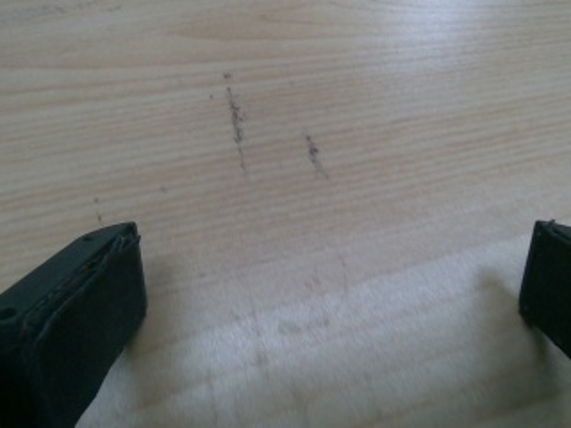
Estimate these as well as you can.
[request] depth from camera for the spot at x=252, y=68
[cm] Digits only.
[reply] 13.4
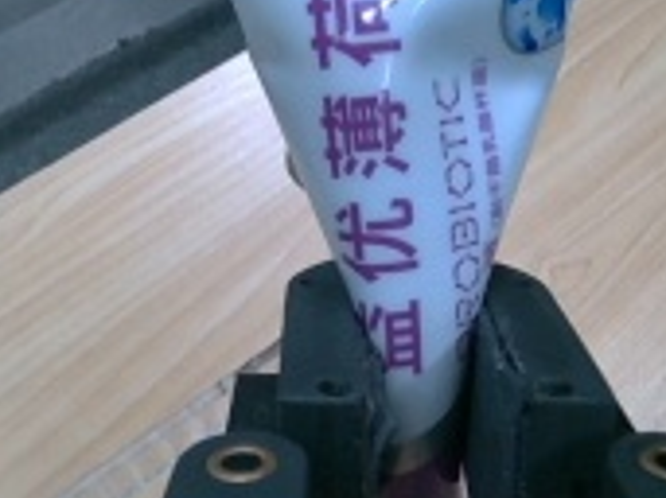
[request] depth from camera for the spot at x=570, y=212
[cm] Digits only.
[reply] 30.8
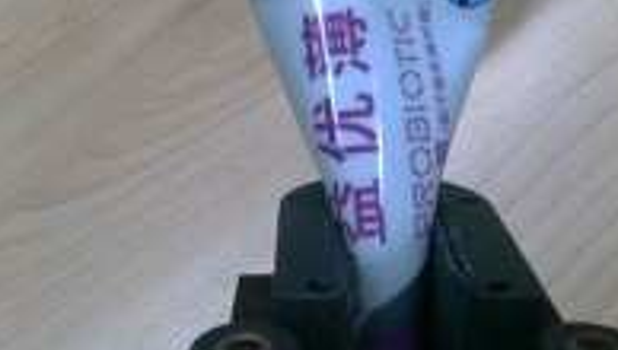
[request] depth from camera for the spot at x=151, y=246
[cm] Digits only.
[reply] 24.1
